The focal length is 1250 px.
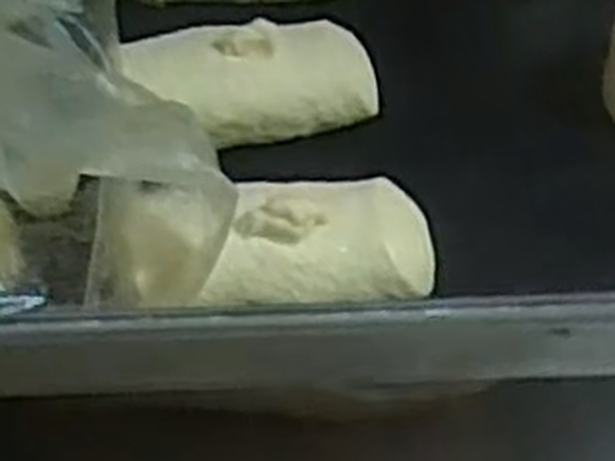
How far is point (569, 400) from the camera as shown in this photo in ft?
1.607

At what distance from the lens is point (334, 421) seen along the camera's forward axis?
46.8cm

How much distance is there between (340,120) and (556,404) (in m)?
0.146

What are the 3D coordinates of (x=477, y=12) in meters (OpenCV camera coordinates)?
(0.068, -0.087, 0.502)

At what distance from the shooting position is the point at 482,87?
465mm

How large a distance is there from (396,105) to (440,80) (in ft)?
0.072

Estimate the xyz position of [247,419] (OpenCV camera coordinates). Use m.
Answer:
(-0.022, 0.071, 0.467)

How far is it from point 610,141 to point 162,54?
16.1cm

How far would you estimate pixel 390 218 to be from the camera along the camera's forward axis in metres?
0.379

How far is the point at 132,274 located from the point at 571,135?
17.7cm

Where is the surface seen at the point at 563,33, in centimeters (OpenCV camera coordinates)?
(10.0, -7.7, 48.6)

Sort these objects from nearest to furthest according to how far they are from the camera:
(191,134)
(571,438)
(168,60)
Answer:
(191,134) < (168,60) < (571,438)

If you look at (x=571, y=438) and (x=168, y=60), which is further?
(x=571, y=438)

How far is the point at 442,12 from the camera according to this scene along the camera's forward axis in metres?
0.502

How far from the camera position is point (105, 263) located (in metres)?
0.363

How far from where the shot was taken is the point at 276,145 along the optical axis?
1.442 feet

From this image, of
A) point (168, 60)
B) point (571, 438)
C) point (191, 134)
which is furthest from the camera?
point (571, 438)

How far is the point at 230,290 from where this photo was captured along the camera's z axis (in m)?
0.361

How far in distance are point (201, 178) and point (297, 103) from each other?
0.325ft

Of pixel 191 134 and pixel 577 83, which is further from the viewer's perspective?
pixel 577 83

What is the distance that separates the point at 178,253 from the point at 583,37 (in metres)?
0.208

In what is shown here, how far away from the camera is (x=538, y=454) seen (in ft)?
1.558
